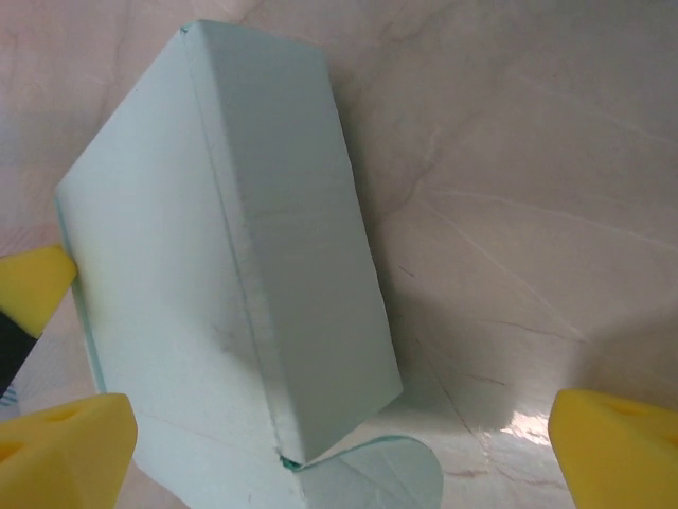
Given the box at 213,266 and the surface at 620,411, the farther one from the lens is the box at 213,266.
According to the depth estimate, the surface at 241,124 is 0.094 m from the camera.
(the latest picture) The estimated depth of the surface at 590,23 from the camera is 0.083 m.
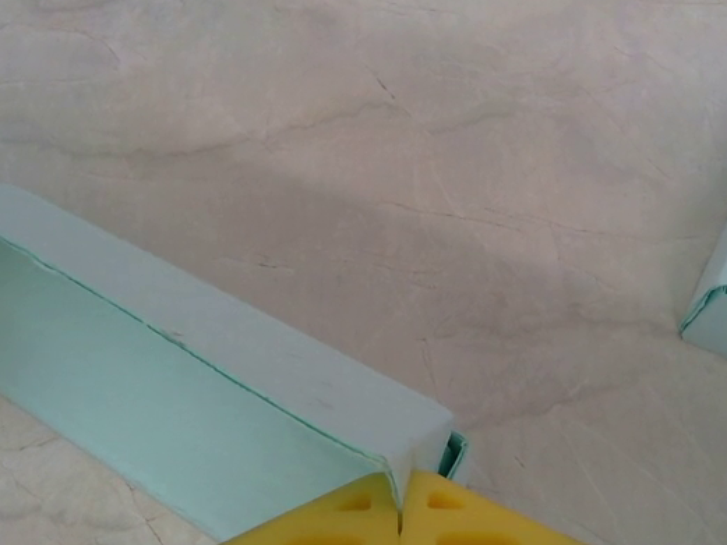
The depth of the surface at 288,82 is 0.303 m.
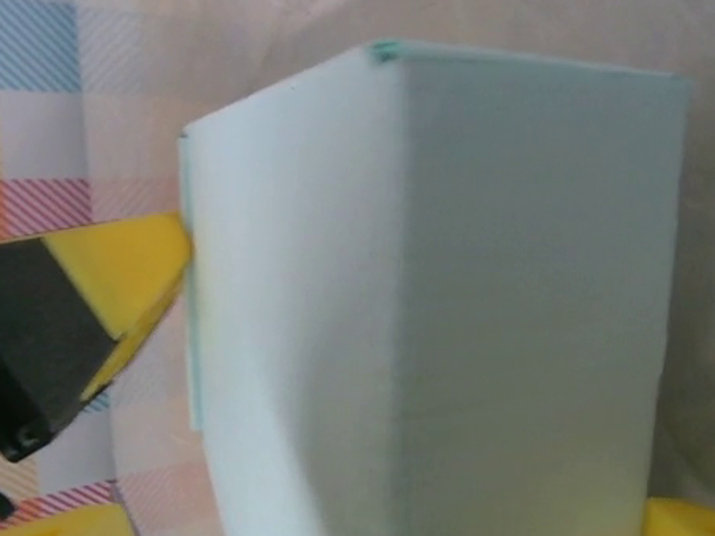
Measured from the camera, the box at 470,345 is 0.069 m away.
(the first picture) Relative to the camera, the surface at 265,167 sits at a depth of 0.097 m.
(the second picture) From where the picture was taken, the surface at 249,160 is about 0.283 m away.
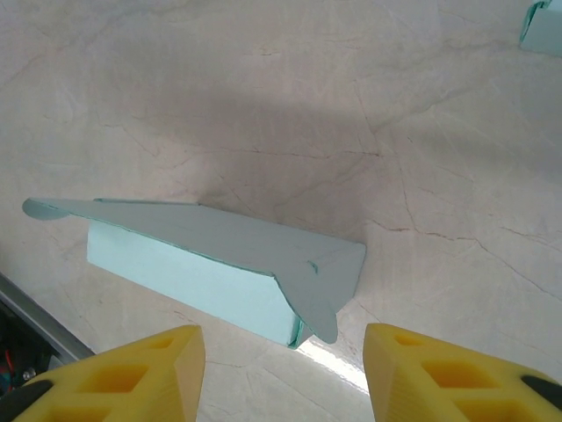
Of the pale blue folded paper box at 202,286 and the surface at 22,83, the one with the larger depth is the surface at 22,83.
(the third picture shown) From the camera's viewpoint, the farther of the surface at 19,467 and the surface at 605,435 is the surface at 19,467.
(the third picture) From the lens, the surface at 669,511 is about 0.081 m away.
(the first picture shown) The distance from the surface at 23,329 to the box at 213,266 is 0.116 m.
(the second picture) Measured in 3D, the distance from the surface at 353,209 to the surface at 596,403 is 0.135 m.
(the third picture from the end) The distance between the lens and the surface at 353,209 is 0.259 m.
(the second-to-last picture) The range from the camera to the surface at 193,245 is 0.198 m.
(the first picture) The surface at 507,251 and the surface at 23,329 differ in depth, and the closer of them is the surface at 507,251.
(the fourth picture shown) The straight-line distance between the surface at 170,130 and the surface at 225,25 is 0.106 m.
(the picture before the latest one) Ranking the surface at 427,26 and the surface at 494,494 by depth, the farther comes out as the surface at 427,26.
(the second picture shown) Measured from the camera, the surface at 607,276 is 0.223 m away.
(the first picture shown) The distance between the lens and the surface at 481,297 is 0.109 m.
